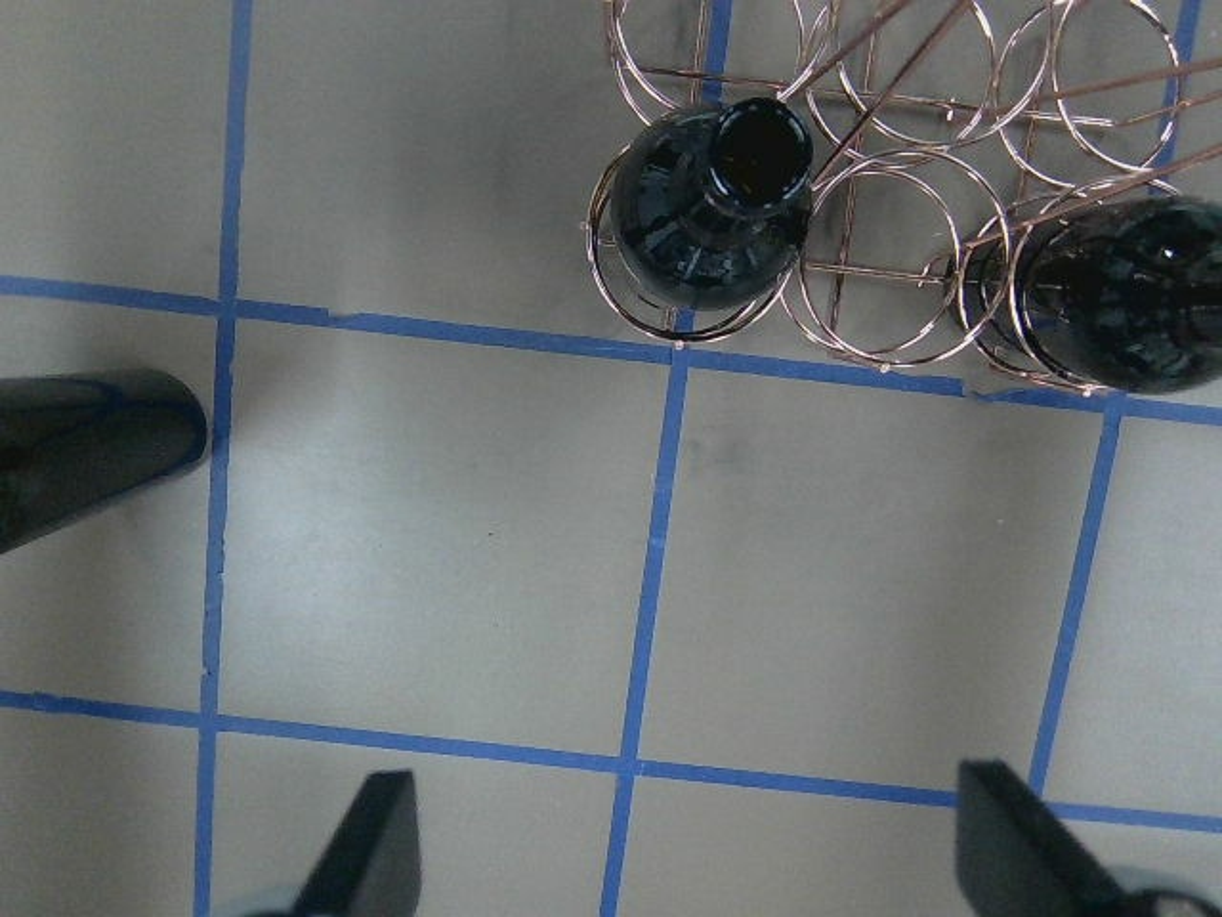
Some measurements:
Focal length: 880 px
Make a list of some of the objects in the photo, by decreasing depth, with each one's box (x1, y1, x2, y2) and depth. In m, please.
dark glass bottle: [0, 371, 208, 552]; 0.365 m
dark glass bottle: [1016, 197, 1222, 394]; 0.306 m
dark glass bottle: [611, 97, 811, 309]; 0.304 m

